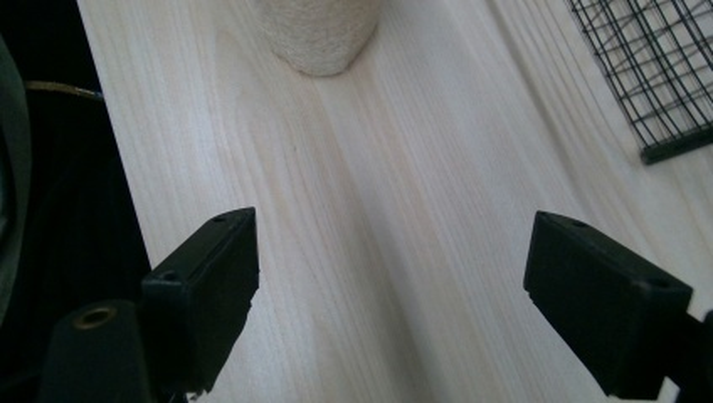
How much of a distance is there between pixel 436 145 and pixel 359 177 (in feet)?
0.135

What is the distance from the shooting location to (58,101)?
0.298 m

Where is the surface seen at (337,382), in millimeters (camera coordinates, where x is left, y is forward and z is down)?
(8, 164, 82)

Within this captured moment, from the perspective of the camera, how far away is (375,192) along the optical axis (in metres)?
0.177

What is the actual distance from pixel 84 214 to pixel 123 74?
0.460 feet

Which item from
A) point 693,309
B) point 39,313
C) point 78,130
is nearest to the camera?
point 693,309

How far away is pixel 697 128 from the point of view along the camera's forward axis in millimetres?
175

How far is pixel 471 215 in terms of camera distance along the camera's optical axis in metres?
0.174

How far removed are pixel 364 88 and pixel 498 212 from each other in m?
0.090

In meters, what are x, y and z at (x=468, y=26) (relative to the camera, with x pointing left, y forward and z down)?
(-0.058, 0.189, -0.091)

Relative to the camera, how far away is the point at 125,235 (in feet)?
0.891

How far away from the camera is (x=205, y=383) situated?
0.068 m

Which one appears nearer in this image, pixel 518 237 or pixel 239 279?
pixel 239 279

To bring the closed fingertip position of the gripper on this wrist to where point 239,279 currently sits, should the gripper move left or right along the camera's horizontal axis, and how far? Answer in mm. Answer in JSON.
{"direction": "left", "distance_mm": 35}

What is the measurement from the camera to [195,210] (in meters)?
0.179

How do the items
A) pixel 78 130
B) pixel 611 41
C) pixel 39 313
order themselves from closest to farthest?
pixel 611 41, pixel 39 313, pixel 78 130

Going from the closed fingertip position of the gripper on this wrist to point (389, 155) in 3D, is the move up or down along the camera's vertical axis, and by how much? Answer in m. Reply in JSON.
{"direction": "up", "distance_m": 0.029}

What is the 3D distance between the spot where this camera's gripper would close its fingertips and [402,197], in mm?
66

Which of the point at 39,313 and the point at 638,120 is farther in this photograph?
the point at 39,313

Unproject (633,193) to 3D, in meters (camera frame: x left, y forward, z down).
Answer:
(-0.132, 0.172, -0.003)

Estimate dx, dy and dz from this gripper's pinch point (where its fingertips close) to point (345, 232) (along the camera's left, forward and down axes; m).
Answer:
(0.014, 0.062, 0.008)

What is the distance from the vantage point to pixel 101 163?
290 millimetres

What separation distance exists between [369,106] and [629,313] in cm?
14.3

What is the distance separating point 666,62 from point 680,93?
0.055ft

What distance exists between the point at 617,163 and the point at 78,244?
348 millimetres

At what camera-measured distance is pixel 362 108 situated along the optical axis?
0.605 feet

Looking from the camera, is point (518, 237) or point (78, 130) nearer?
point (518, 237)
